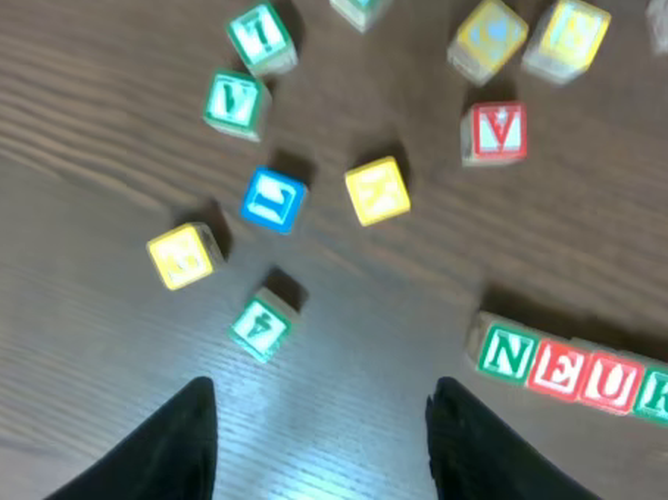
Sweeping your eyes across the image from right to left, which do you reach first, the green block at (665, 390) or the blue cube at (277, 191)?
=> The green block.
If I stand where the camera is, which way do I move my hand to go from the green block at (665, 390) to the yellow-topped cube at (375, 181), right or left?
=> Left.
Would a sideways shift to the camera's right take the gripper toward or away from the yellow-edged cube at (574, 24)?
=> Toward.
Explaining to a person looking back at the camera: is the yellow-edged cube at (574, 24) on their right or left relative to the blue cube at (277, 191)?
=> Left.
